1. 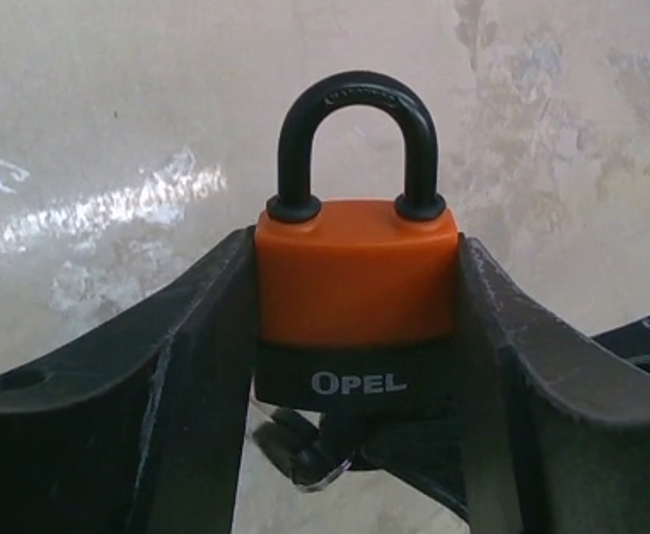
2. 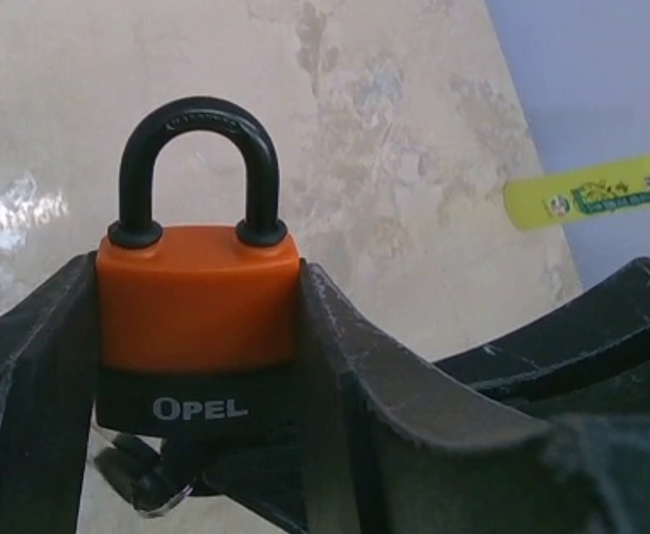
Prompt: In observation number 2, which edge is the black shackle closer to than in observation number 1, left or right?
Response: Left

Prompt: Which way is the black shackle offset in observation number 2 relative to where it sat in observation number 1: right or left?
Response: Left

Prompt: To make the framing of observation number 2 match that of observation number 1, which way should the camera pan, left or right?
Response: Left

